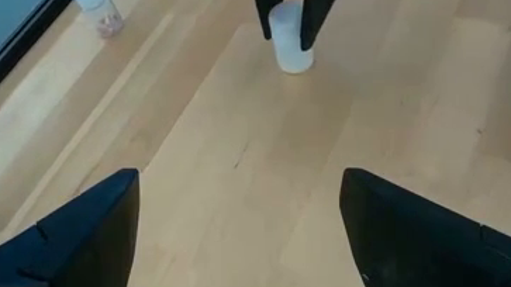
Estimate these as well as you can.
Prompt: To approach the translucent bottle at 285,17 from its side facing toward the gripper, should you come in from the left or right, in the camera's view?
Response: Left

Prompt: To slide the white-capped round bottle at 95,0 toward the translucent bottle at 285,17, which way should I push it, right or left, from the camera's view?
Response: Right

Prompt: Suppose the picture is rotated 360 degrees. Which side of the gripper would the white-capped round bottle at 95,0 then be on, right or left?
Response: Left

